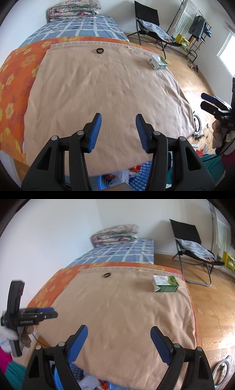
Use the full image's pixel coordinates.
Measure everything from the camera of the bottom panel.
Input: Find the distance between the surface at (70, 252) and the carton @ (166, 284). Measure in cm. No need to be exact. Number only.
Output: 120
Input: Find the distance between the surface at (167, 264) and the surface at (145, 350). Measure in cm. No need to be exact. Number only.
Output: 137
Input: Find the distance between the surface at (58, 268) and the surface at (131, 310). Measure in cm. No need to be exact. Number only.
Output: 103
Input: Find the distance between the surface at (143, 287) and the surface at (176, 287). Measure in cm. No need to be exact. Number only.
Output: 14
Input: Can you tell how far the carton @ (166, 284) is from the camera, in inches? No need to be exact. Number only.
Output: 13
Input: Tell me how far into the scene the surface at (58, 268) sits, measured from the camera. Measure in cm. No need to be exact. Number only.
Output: 86
